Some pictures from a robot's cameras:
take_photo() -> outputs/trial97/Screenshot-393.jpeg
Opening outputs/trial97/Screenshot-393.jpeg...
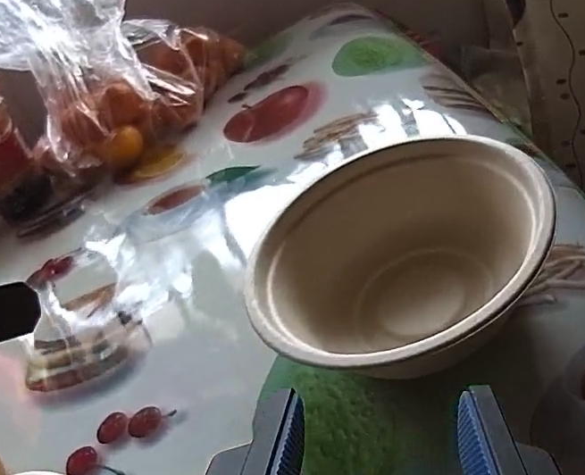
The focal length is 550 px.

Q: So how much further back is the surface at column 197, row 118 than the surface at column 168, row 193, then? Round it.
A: approximately 9 cm
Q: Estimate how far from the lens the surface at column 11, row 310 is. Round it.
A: approximately 17 cm
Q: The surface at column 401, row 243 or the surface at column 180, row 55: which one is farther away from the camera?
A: the surface at column 180, row 55
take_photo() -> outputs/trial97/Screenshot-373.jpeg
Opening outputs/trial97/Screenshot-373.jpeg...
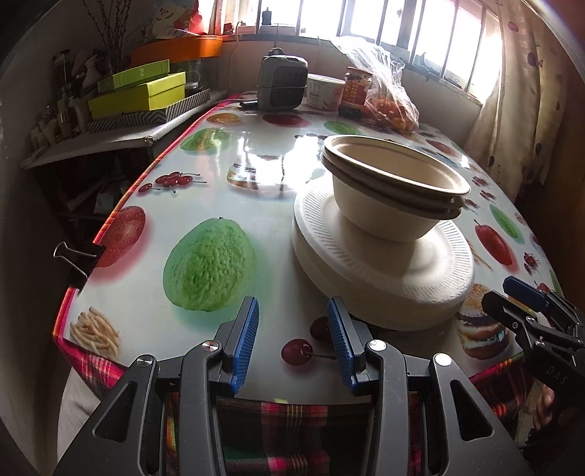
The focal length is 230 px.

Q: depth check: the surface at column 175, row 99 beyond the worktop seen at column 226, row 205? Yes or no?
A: yes
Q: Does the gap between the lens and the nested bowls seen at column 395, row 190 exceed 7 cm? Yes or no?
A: yes
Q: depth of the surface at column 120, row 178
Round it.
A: approximately 57 cm
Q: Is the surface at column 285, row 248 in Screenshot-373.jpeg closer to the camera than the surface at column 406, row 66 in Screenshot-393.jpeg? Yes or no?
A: yes
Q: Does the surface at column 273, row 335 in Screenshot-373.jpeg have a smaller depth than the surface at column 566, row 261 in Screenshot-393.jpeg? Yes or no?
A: yes
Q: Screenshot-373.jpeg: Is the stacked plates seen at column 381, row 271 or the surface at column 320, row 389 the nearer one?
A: the surface at column 320, row 389
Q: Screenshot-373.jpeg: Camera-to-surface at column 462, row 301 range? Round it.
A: approximately 13 cm
